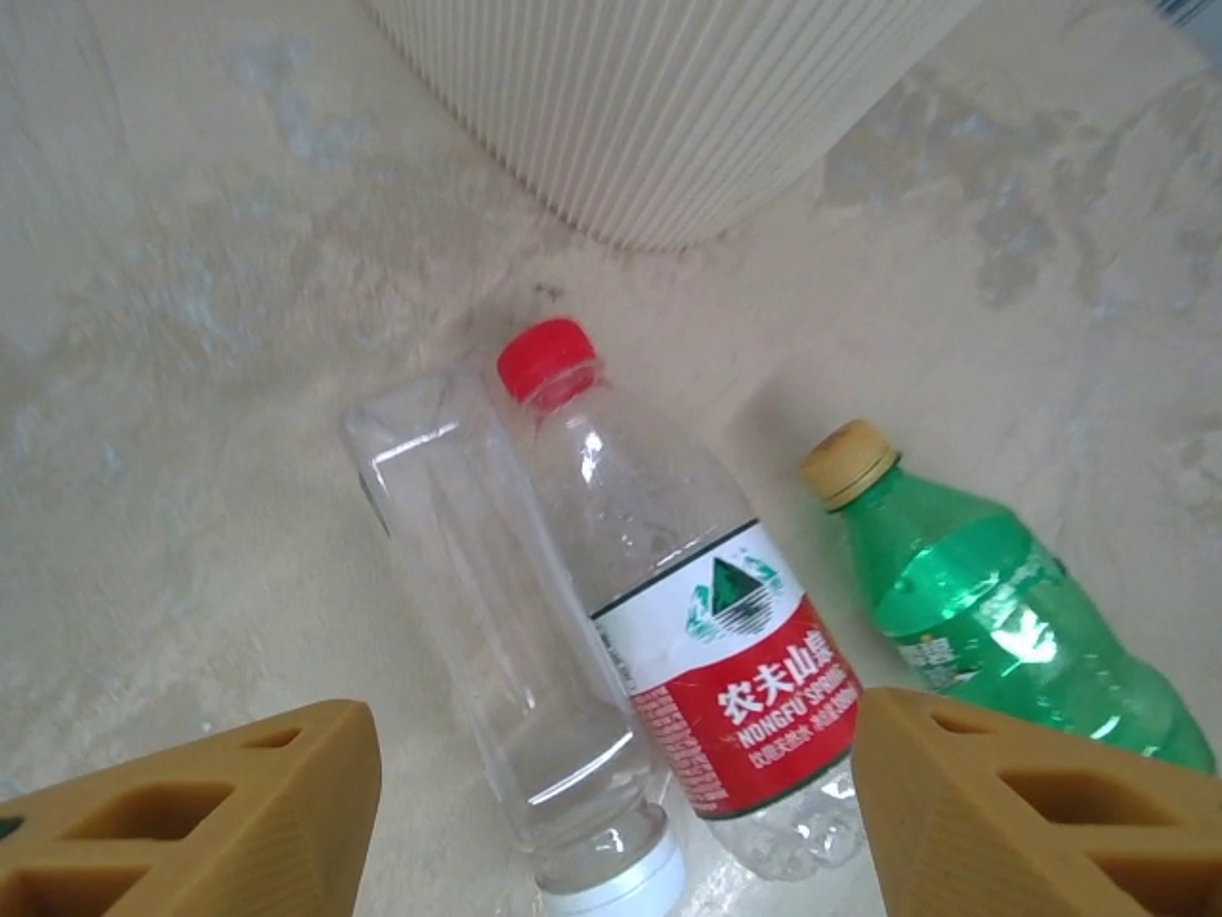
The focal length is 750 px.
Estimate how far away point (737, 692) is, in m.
0.197
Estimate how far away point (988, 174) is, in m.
0.342
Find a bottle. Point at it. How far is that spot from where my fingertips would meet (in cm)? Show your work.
Where the fingertips would meet: at (609, 725), depth ≈ 9.4 cm
Bottle: at (736, 677), depth ≈ 19.7 cm
Ahead = object depth - fingertip depth = 19.7 - 9.4 = 10.3 cm
Right of the fingertips ≈ 3.4 cm
Down from the fingertips ≈ 2.5 cm
Straight-line distance = √(ahead² + right² + down²) = √(10.3² + 3.4² + 2.5²) = 11.1 cm
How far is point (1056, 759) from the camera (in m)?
0.070
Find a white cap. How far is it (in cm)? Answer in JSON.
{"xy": [646, 889], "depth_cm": 19.5}
